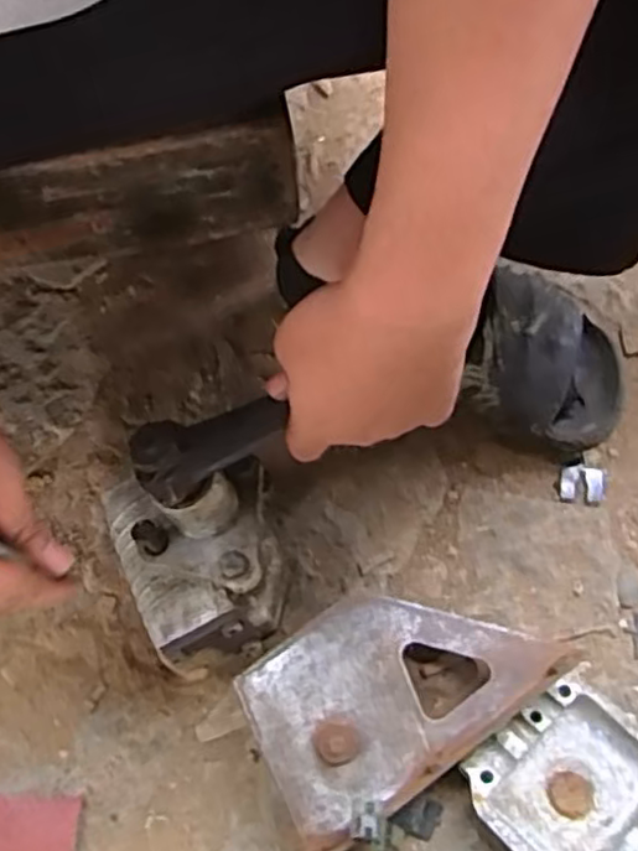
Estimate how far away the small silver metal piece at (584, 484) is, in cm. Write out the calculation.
Endpoints: (556, 484), (606, 484)
Real span ≈ 4.1 cm
Span in the image = 606 - 556 = 50 px
Focal length ≈ 800 px
Distance from the camera = focal length * real span / span in the image = 800 * 4.1 / 50 = 65.6 cm
